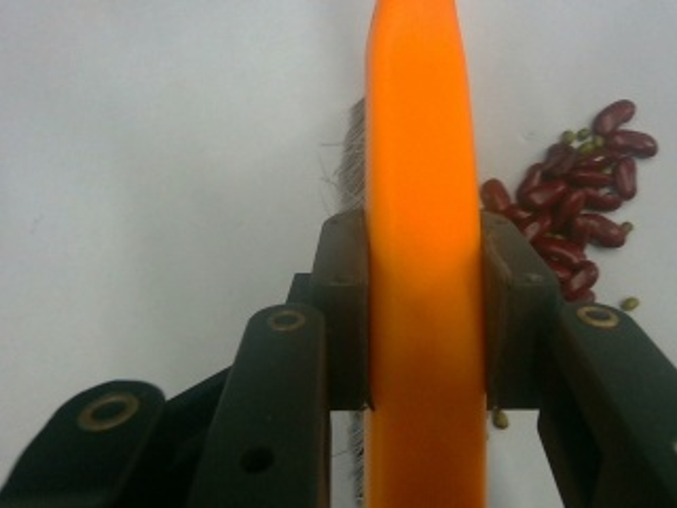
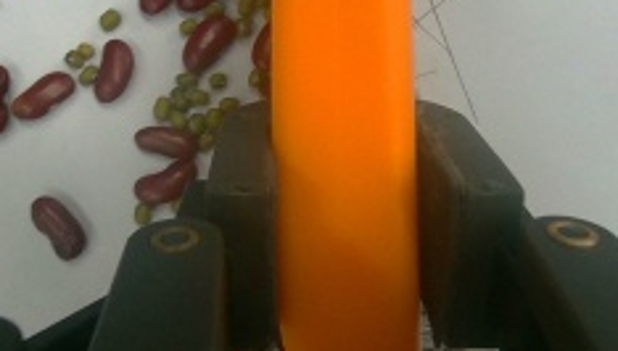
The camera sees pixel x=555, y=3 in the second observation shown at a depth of 160 millimetres.
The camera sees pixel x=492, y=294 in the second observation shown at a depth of 75 millimetres.
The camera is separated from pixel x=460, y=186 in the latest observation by 69 millimetres.
